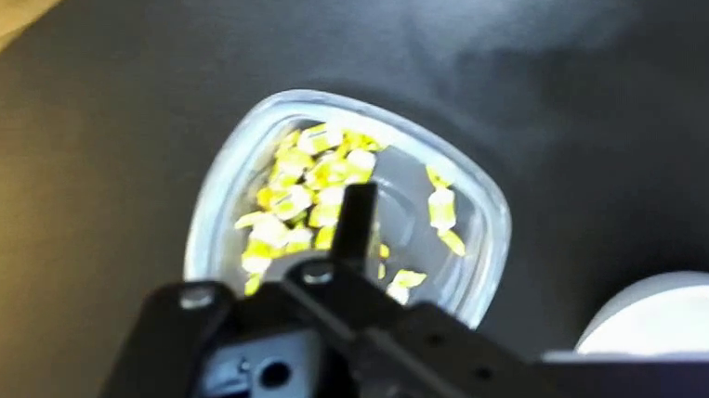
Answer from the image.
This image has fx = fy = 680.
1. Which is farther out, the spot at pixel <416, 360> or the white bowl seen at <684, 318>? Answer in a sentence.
Out of the spot at pixel <416, 360> and the white bowl seen at <684, 318>, the one further from the camera is the white bowl seen at <684, 318>.
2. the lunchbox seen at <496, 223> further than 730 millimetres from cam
nope
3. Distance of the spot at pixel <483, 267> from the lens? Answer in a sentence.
The spot at pixel <483, 267> is at a depth of 432 millimetres.
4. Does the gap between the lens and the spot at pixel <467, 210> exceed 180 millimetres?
yep
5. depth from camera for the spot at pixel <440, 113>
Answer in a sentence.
In camera coordinates, the spot at pixel <440, 113> has a depth of 430 millimetres.
